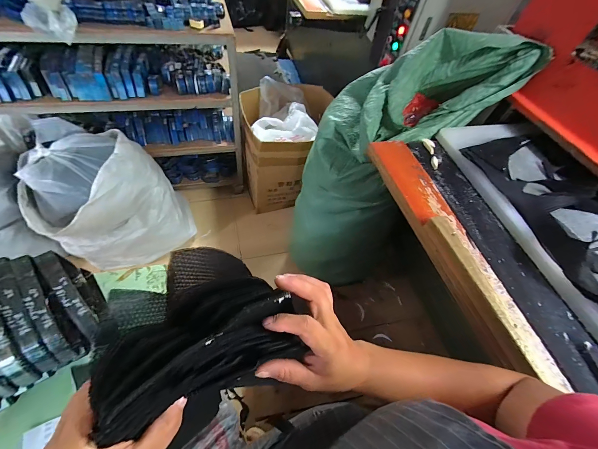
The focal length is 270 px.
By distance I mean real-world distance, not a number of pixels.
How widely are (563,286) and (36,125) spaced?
1.965 metres

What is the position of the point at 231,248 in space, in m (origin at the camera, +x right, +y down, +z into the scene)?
(-0.425, 0.150, 1.697)

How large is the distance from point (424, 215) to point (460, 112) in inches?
16.39

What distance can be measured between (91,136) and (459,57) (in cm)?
158.5

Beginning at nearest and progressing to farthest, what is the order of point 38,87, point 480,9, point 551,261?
point 551,261 < point 480,9 < point 38,87

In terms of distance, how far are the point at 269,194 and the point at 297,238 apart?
1.463 ft

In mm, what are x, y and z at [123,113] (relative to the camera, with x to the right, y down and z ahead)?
(-926, -582, 1422)

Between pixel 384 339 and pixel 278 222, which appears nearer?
pixel 384 339

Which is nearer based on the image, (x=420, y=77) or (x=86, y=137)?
(x=420, y=77)

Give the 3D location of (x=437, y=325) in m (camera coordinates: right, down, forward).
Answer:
(0.688, 0.505, 1.347)

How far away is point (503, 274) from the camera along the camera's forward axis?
1.962 feet

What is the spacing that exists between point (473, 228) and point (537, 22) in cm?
58.8

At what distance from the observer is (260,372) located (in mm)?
277

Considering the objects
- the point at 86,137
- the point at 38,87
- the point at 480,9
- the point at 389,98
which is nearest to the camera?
the point at 389,98

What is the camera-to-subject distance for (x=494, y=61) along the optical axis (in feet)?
2.533

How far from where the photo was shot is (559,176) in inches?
28.73

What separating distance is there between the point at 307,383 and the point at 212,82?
139.1 centimetres

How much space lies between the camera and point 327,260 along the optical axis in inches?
58.76

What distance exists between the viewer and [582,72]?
665 mm

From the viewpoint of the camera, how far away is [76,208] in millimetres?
1210

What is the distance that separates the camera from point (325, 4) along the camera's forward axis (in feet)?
4.459

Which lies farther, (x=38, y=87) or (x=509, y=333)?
(x=38, y=87)

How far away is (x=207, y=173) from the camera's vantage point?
1.807 meters
